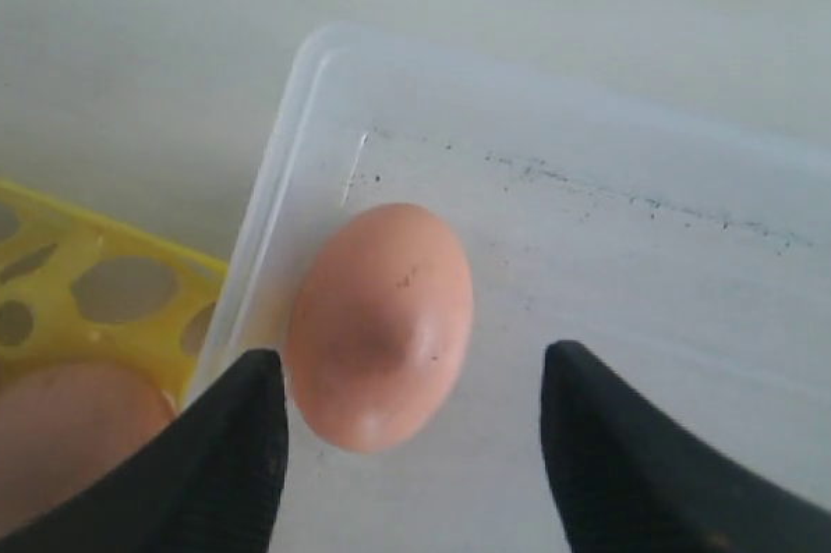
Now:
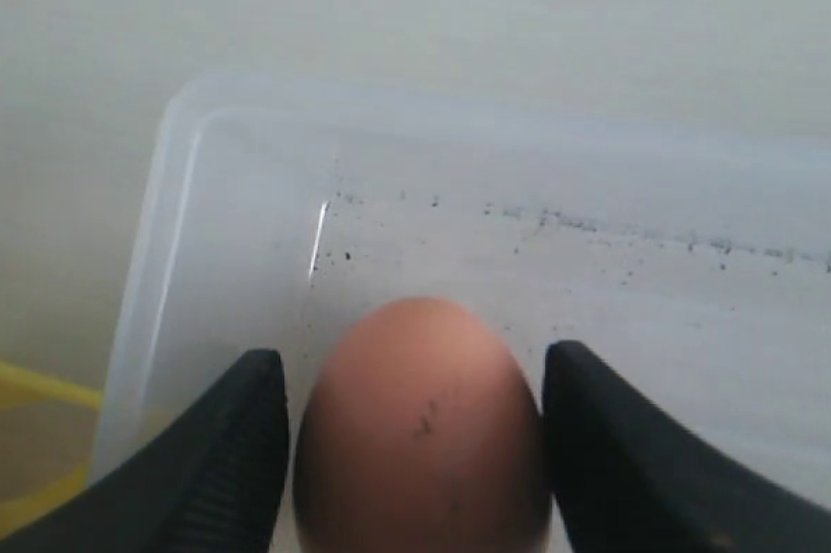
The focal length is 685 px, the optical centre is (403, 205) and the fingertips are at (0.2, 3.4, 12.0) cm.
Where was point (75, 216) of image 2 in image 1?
[149, 124]
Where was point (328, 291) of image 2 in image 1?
[358, 204]
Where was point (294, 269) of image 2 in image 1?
[334, 184]
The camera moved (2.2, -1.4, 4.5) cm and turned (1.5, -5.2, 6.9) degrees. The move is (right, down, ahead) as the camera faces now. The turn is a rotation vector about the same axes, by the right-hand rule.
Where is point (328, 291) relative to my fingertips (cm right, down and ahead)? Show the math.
Match in image 1: (358, 204)
Lens distortion: small
Without the rotation = (358, 204) rotated by (-1.5, 5.2, -6.9) degrees = (421, 224)
Disparity in x = 421 - 328 = 93 px
Pixels from centre = 421 - 403 = 18 px
Depth = (focal length * move right - pixels from centre * move ahead) / disparity = (685 * 2.2 - 18 * 4.5) / 93 = (1507 - 81) / 93 = 1426 / 93 = 15.3 cm
Right of the camera = (x - centre x) * depth / focal length = (328 - 403) * 15.3 / 685 = -1.7 cm
Down from the camera = (y - centre y) * depth / focal length = (291 - 205) * 15.3 / 685 = 1.9 cm
Offset = (right, down, depth) - fingertips = (-1.7, 1.9, 15.3) - (0.2, 3.4, 12.0) = (-1.9, -1.5, 3.3) cm
Would the fingertips close on that exact spot? no
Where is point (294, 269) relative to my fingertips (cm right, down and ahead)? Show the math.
Match in image 1: (334, 184)
Lens distortion: small
Without the rotation = (334, 184) rotated by (-1.5, 5.2, -6.9) degrees = (395, 207)
Disparity in x = 395 - 294 = 101 px
Pixels from centre = 395 - 403 = -8 px
Depth = (focal length * move right - pixels from centre * move ahead) / disparity = (685 * 2.2 - (-8) * 4.5) / 101 = (1507 - (-36)) / 101 = 1543 / 101 = 15.3 cm
Right of the camera = (x - centre x) * depth / focal length = (294 - 403) * 15.3 / 685 = -2.4 cm
Down from the camera = (y - centre y) * depth / focal length = (269 - 205) * 15.3 / 685 = 1.4 cm
Offset = (right, down, depth) - fingertips = (-2.4, 1.4, 15.3) - (0.2, 3.4, 12.0) = (-2.6, -2.0, 3.3) cm
Would the fingertips close on that exact spot? no
